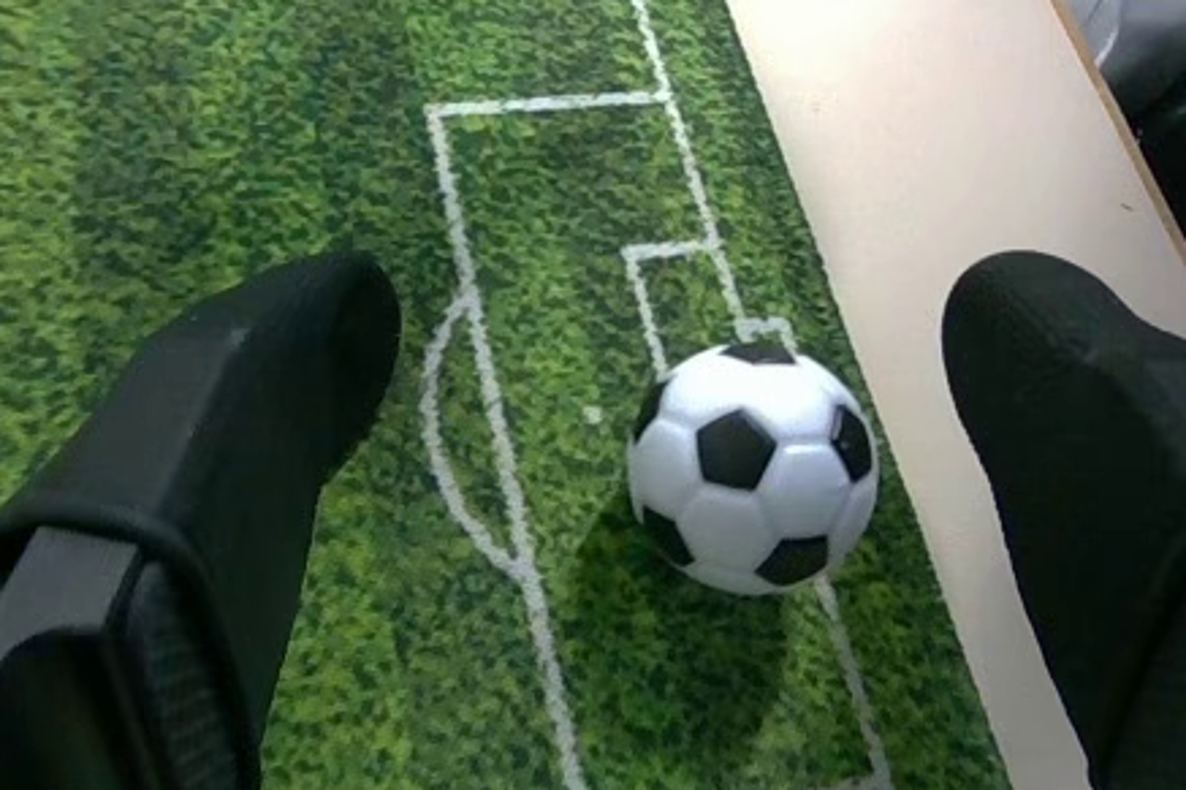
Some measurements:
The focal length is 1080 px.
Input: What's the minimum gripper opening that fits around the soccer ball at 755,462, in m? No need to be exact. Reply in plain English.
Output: The real-world width of the soccer ball at 755,462 is close to 0.02 m.
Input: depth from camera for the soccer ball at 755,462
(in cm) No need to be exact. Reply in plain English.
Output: Relative to the camera, the soccer ball at 755,462 sits at a depth of 9 cm.
